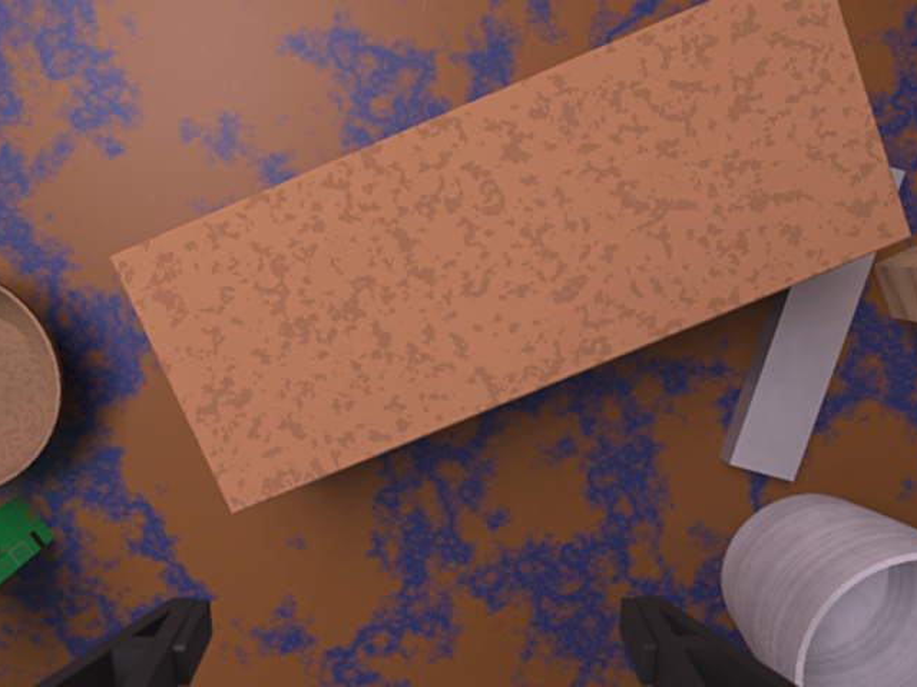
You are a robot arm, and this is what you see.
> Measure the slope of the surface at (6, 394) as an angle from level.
0°
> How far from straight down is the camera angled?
9°
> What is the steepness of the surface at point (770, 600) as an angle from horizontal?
86°
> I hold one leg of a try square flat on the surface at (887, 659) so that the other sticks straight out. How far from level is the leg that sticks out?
6°
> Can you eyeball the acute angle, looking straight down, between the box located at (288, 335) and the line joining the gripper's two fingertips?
22°
